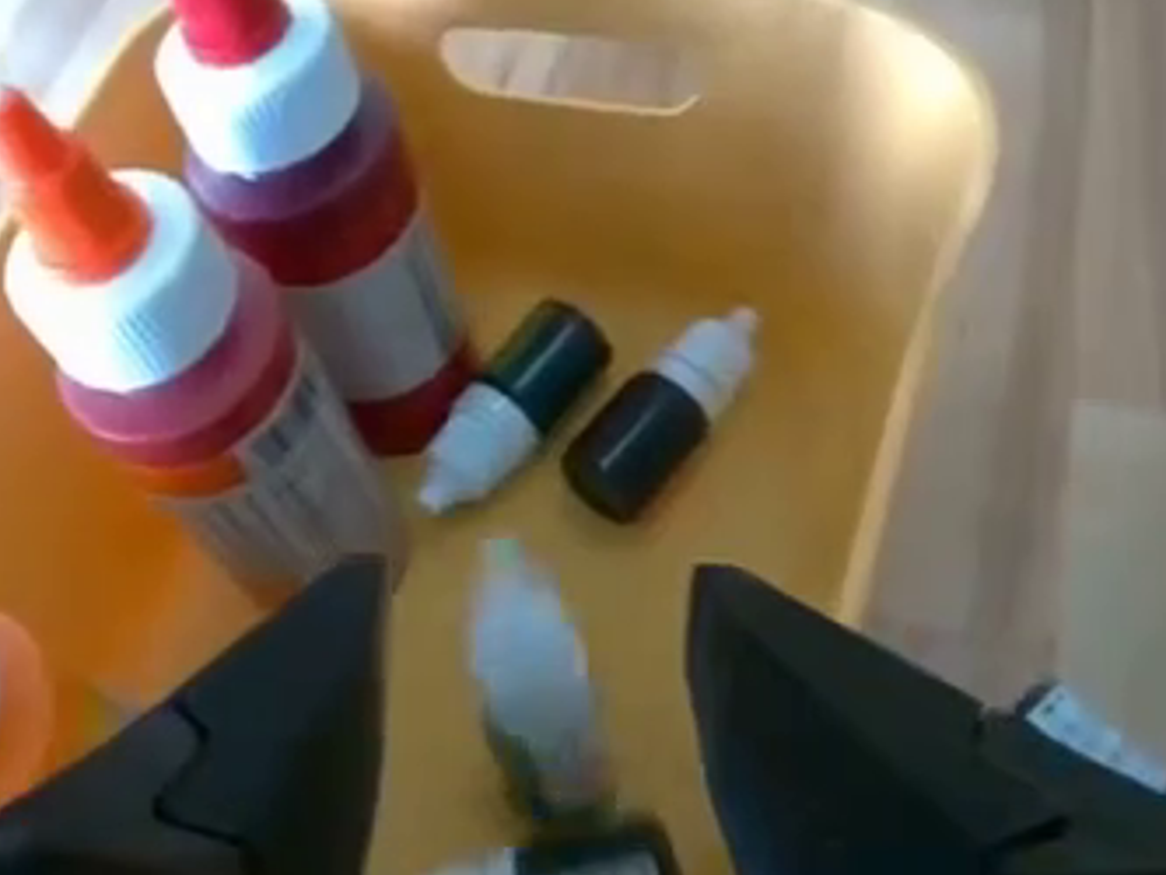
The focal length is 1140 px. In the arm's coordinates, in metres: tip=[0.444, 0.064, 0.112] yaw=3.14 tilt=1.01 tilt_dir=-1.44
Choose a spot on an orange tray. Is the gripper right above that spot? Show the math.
Orange tray: at (912, 117)
Spot straight below the gripper: (640, 867)
Offset right in the image ~ 0.054 m
Offset up in the image ~ 0.087 m
Image right, in the arm's axes = (cos(yaw), sin(yaw)) = (cos(3.14), sin(3.14)) = (-1.000, 0.002)
Image up, in the arm's axes = (-sin(yaw), cos(yaw)) = (-0.002, -1.000)
Move = offset right * image right + offset up * image up = 0.054 * (-1.000, 0.002) + 0.087 * (-0.002, -1.000) = (-0.054, -0.087) m
Goal = tip + move = (0.444, 0.064) + (-0.054, -0.087) = (0.390, -0.023) m
Length of the move = sqrt((-0.054)**2 + (-0.087)**2) = 0.102 m
Lined up (within 0.02 m)? 0.102 >= 0.02, so no
